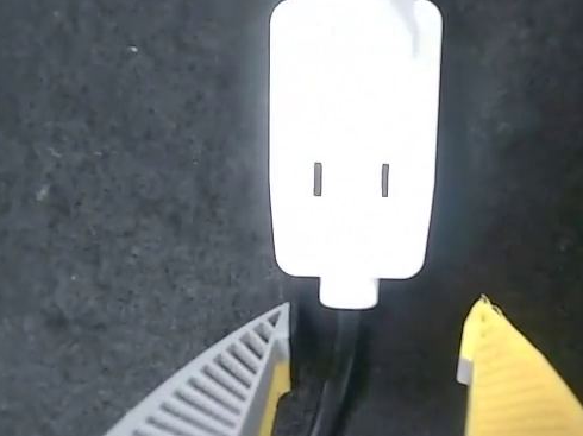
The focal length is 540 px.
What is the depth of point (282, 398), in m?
0.12
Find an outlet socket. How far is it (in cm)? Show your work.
Location: (352, 138)
Endpoints: (269, 134), (437, 134)
Span in the image = 437 − 269 = 168 px
Actual span ≈ 2.8 cm
Depth = focal length × actual span / span in the image = 540 × 2.8 / 168 = 9.0 cm
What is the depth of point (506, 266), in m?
0.11
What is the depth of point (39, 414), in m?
0.13
